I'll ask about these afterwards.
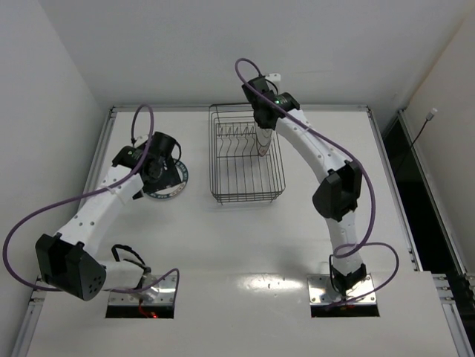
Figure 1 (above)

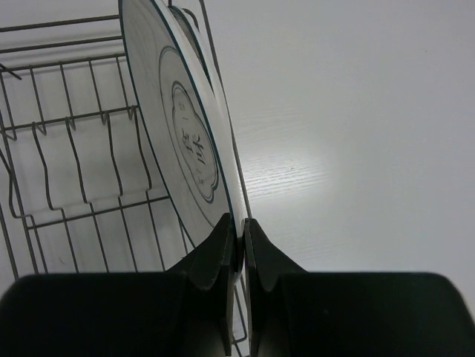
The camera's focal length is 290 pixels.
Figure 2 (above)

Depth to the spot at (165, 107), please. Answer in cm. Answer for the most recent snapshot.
18.5 cm
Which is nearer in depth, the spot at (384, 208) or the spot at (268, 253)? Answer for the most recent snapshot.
the spot at (268, 253)
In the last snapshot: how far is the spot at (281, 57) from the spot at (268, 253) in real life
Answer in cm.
35.3 cm
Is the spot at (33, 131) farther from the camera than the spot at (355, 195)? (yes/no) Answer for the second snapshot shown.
no
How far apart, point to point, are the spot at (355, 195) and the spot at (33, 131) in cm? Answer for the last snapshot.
41.1 cm
